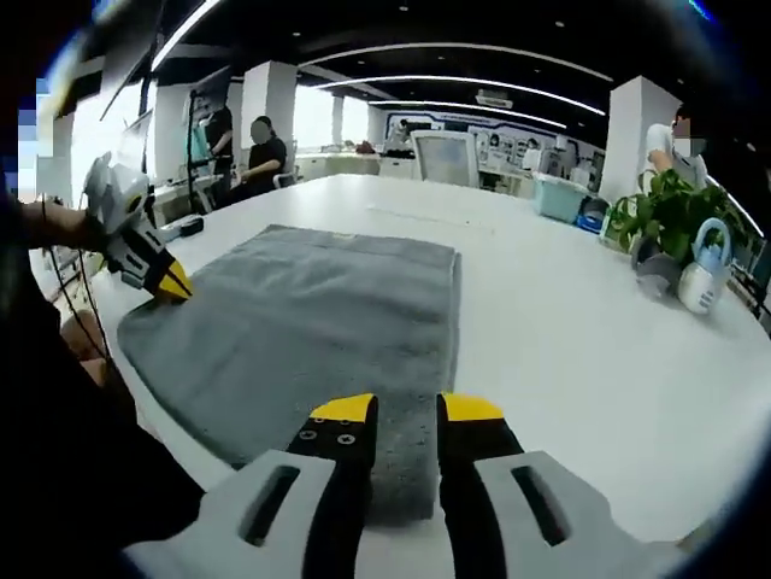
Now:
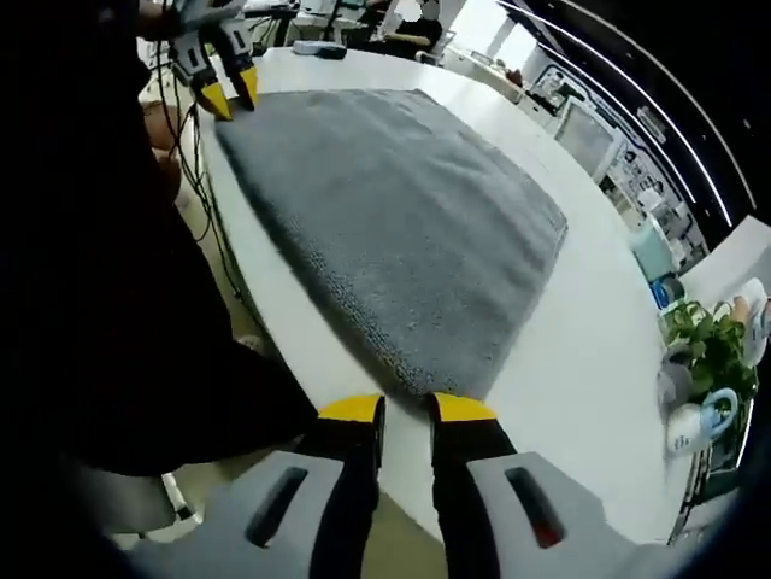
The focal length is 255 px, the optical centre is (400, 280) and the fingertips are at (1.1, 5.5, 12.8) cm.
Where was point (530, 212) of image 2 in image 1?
[411, 273]
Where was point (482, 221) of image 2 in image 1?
[361, 317]
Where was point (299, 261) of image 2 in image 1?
[221, 451]
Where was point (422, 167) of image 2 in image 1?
[289, 305]
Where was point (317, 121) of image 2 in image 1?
[192, 311]
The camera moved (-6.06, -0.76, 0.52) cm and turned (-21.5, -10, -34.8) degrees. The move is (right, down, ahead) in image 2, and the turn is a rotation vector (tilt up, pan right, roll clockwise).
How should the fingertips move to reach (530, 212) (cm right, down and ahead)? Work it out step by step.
Same point in image 1: (411, 273)
Lens distortion: too large to triangulate
Estimated depth ≈ 27.3 cm
Right of the camera ≈ 15.7 cm
Down from the camera ≈ -8.1 cm
Offset = (right, down, depth) - fingertips = (15.7, -8.1, 27.3) - (1.1, 5.5, 12.8) = (14.6, -13.6, 14.5) cm
Would the fingertips close on that exact spot? no
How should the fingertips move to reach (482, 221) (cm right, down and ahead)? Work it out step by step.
Same point in image 1: (361, 317)
Lens distortion: too large to triangulate
Estimated depth ≈ 21.7 cm
Right of the camera ≈ 7.3 cm
Down from the camera ≈ -5.3 cm
Offset = (right, down, depth) - fingertips = (7.3, -5.3, 21.7) - (1.1, 5.5, 12.8) = (6.2, -10.8, 8.9) cm
Would the fingertips close on that exact spot? no
